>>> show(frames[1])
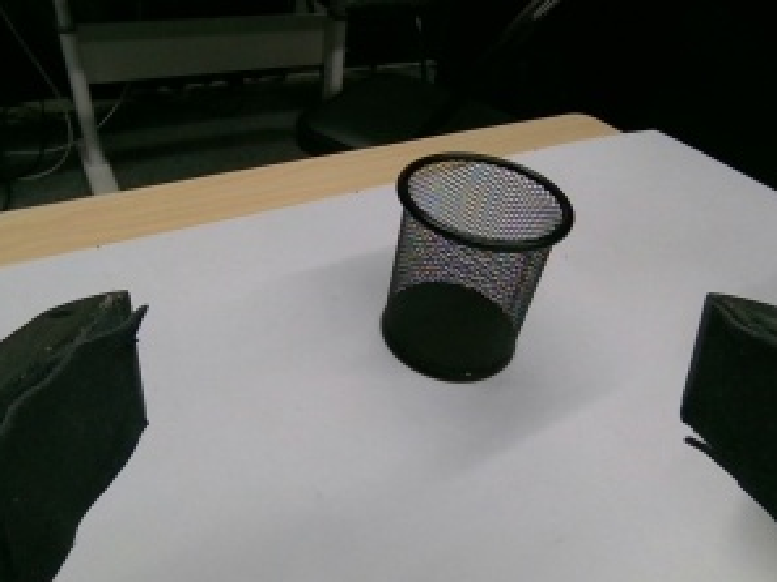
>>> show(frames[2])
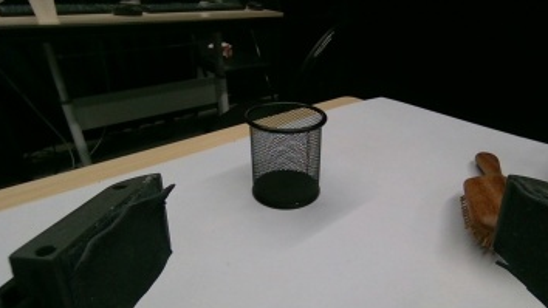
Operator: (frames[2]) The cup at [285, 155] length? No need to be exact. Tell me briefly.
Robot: The object referred to as the cup at [285, 155] is roughly 0.13m long.
